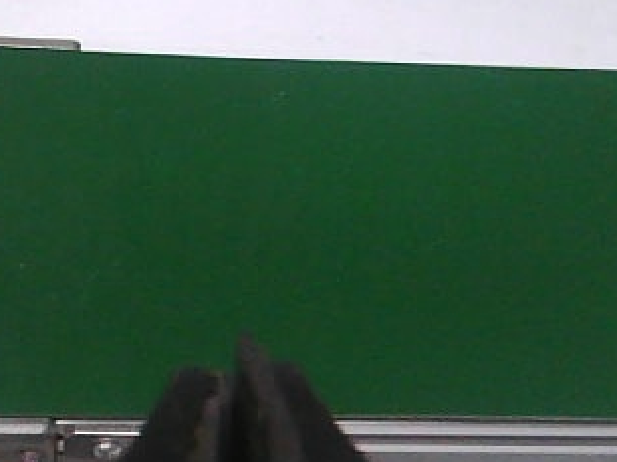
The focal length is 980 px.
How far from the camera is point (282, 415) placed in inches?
3.81

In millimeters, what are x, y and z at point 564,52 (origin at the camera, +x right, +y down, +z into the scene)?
(129, -91, 509)

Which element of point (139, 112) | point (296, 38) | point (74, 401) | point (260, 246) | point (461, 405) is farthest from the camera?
point (296, 38)

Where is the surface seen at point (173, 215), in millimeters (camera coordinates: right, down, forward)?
(-45, -5, 325)

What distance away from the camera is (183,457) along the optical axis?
88 millimetres

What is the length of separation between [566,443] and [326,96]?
0.148 meters

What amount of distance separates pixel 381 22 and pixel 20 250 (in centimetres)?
25.9

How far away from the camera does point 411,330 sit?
1.029 ft

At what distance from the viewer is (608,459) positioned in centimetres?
33.2

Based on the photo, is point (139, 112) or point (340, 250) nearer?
point (340, 250)

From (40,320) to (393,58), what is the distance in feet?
0.842

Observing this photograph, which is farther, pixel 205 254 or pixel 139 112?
pixel 139 112

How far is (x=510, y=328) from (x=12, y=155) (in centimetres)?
17.5

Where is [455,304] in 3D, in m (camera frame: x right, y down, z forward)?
(0.047, 0.024, 0.322)

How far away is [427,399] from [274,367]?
193mm

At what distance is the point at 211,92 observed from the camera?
0.361 m

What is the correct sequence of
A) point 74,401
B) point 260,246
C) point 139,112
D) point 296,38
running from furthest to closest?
point 296,38 → point 139,112 → point 260,246 → point 74,401

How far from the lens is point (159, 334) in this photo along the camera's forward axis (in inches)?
11.70

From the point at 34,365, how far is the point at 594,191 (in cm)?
20.6

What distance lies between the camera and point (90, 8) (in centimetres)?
47.3

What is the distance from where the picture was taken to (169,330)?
0.299 meters

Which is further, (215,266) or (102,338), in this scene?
(215,266)

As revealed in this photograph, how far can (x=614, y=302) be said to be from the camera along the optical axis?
334mm
